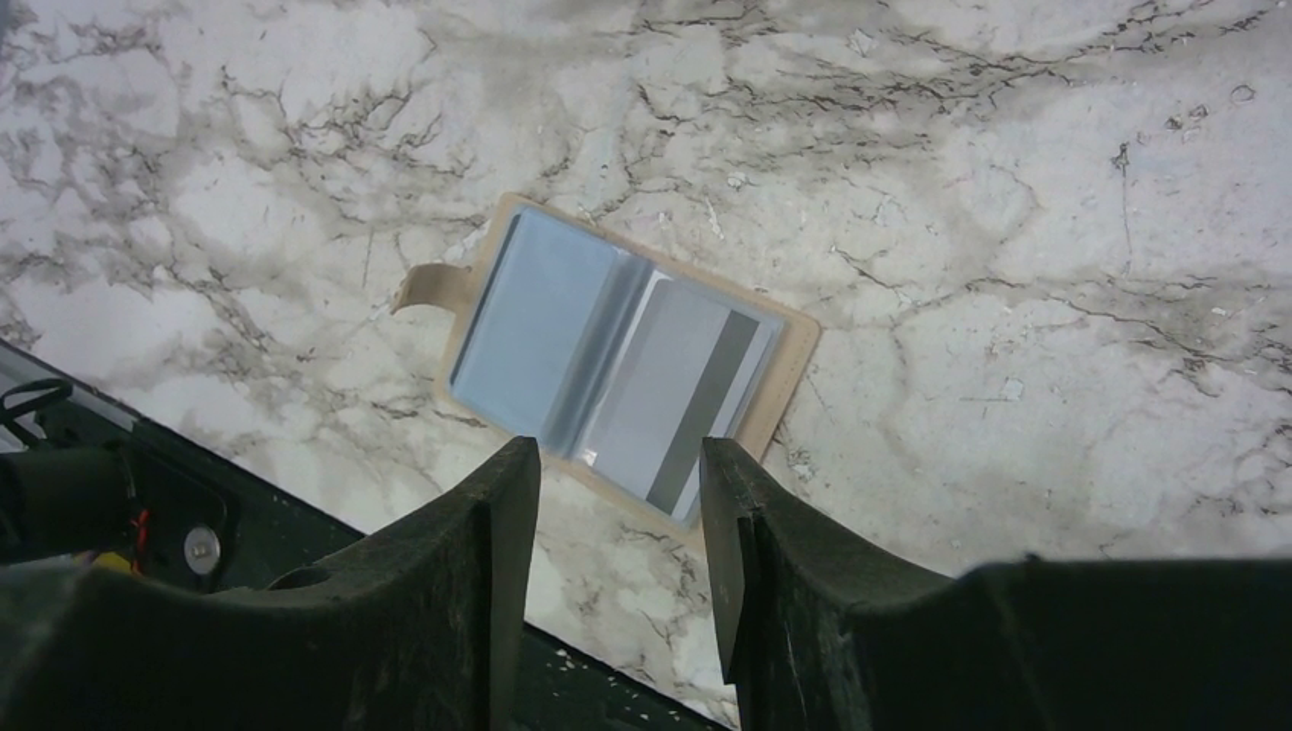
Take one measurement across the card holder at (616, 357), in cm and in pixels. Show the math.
Actual span ≈ 17.0 cm
Opposite edges: (420, 265), (768, 439)
Span in the image = √((768 - 420)² + (439 - 265)²) = 389 px
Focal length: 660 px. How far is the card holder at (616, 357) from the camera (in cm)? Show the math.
Depth = focal length · actual span / span in the image = 660 · 17.0 / 389 = 28.8 cm
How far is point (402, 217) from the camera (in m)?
0.334
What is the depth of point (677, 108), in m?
0.278
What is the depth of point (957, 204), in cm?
23.7
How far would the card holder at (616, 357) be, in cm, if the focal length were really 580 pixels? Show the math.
Depth = focal length · actual span / span in the image = 580 · 17.0 / 389 = 25.3 cm
